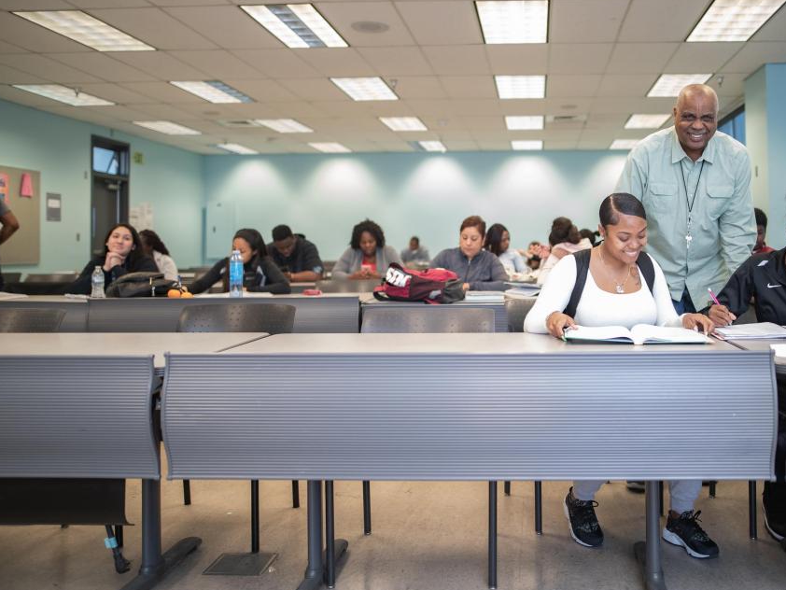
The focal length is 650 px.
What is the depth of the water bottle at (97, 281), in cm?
412.1
